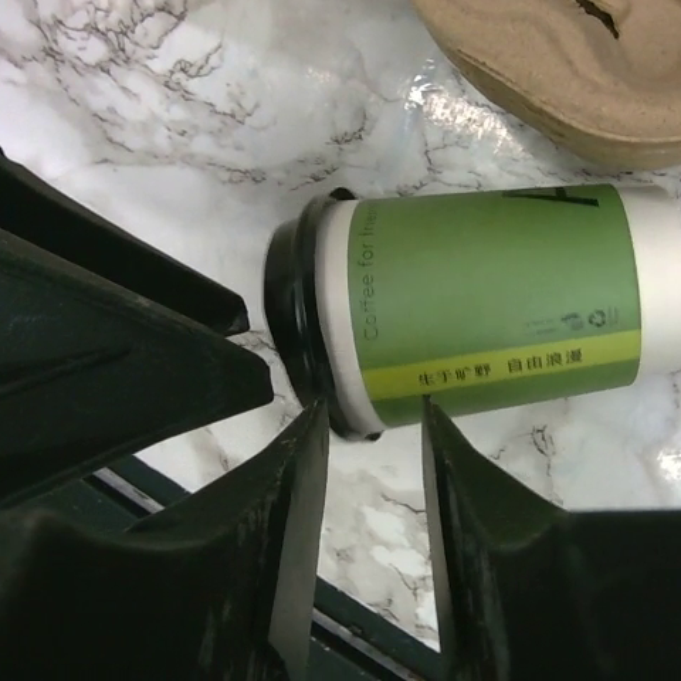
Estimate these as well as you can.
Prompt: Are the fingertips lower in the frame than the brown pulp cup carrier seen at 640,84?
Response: Yep.

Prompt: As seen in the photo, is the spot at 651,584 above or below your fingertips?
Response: Below.

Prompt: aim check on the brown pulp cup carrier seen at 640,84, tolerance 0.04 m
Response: Nope.

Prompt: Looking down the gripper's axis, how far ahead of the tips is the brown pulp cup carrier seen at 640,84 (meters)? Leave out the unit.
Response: 0.038

